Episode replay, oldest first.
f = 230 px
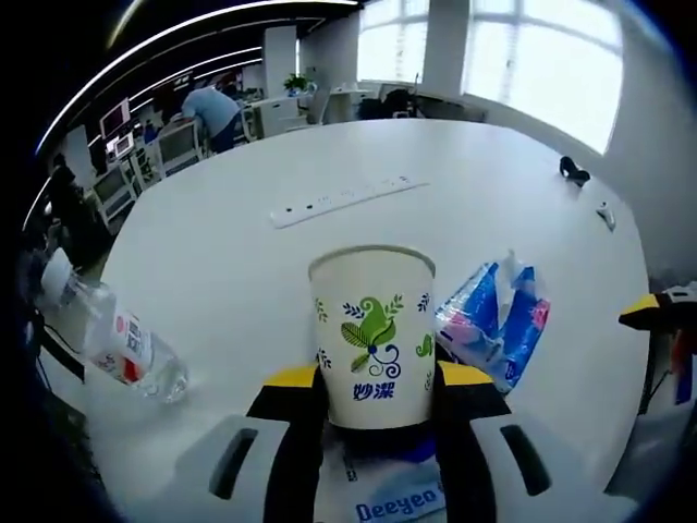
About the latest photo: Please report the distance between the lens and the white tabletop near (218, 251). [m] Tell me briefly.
0.278 meters.
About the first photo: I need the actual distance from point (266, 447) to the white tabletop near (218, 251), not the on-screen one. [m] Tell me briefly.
That's roughly 0.310 meters.
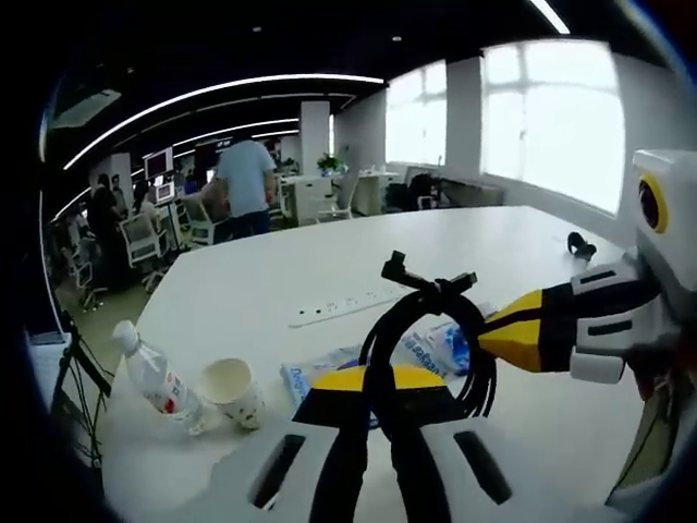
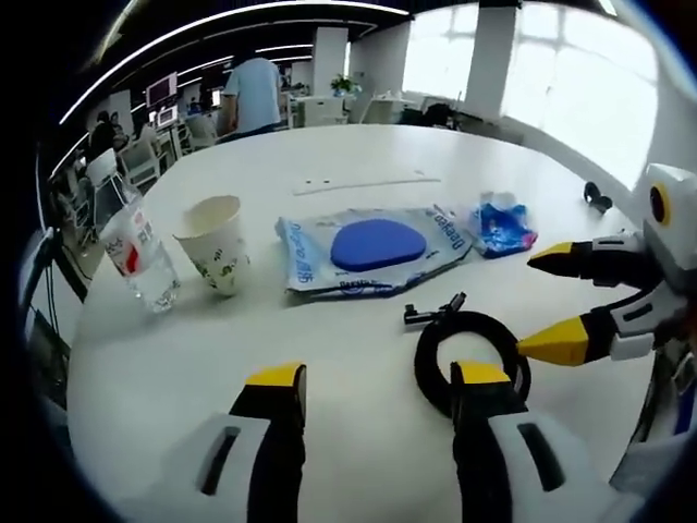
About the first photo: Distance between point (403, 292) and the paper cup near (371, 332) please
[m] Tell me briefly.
Around 0.022 meters, point to point.
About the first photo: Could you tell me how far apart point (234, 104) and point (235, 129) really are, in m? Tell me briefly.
About 0.301 meters.
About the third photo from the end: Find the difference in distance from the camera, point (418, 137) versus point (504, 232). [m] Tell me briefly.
Point (418, 137) sits 0.337 meters further back.
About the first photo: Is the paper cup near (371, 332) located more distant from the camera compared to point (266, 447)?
Yes
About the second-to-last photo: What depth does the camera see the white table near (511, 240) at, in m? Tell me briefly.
That's 0.809 meters.
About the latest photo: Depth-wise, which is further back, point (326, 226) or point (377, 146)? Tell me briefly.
Point (377, 146) sits farther back.
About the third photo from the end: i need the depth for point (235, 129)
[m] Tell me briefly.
Maybe 1.785 meters.
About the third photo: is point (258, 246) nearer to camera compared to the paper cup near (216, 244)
No
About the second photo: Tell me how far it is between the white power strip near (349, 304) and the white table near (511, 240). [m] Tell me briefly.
It's about 0.727 meters.
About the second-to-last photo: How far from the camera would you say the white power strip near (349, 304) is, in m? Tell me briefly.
Somewhere near 0.465 meters.
